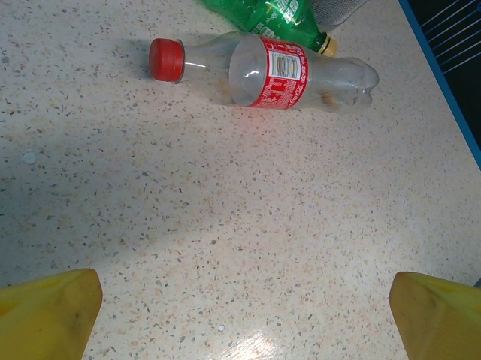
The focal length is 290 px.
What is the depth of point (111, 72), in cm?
22.9
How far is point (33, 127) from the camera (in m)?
0.191
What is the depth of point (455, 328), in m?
0.066
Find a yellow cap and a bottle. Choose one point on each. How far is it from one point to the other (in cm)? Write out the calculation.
Yellow cap: pixel (328, 49), depth ≈ 31.6 cm
Bottle: pixel (248, 69), depth ≈ 23.4 cm
Offset across the image ≈ 10.4 cm
Depth offset = 31.6 - 23.4 = 8.2 cm
Straight-line distance = sqrt(offset across the image^2 + depth offset^2) = sqrt(10.4^2 + 8.2^2) = 13.2 cm
